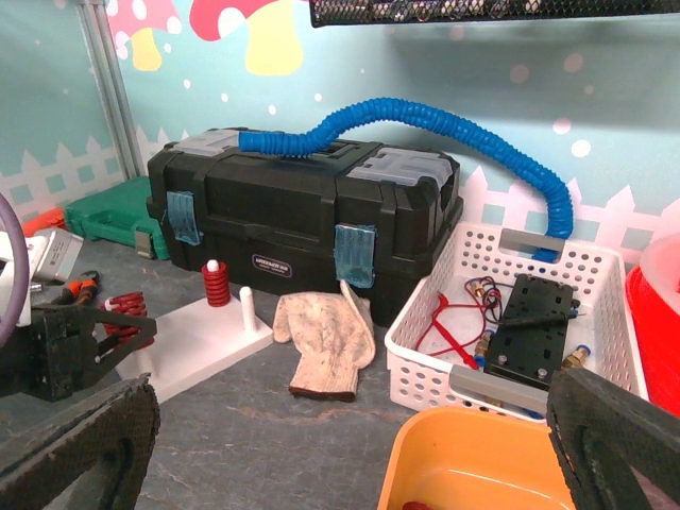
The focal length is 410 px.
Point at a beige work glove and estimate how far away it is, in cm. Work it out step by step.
Pixel: (329, 326)
Edges: (314, 292), (340, 400)
Apparent size = √((340 - 314)² + (400 - 292)²) = 111 px
Real size ≈ 12.1 cm
Distance from the camera = focal length · real size / apparent size = 410 · 12.1 / 111 = 44.7 cm
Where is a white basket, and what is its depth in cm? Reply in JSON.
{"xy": [591, 268], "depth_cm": 51.6}
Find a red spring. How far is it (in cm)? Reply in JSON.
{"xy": [216, 281], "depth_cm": 50.9}
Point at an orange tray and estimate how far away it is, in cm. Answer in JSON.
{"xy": [459, 459], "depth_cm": 33.7}
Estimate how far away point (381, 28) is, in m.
0.540
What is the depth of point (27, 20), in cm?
64.1
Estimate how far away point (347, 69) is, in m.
0.583
